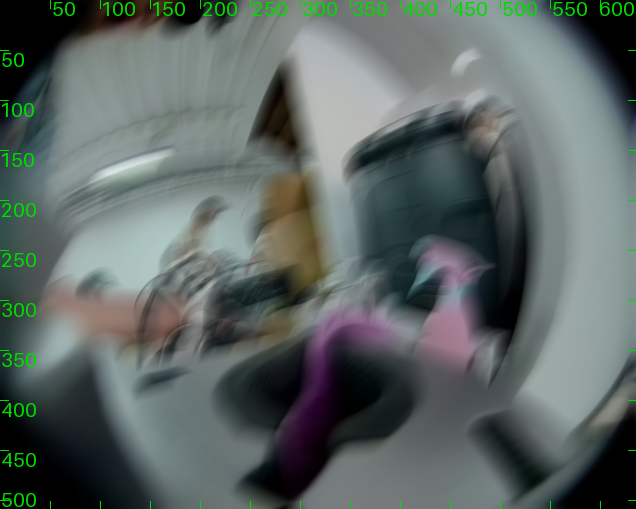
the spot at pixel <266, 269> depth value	1022 millimeters
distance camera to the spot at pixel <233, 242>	2888 millimeters
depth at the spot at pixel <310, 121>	687 millimeters
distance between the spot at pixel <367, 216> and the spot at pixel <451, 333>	548 millimeters
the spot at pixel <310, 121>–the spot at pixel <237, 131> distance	1686 millimeters
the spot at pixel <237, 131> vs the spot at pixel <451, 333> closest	The spot at pixel <451, 333>
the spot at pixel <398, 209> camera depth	483 millimeters
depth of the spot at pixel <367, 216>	609 millimeters
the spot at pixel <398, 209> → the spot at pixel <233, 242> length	3216 millimeters
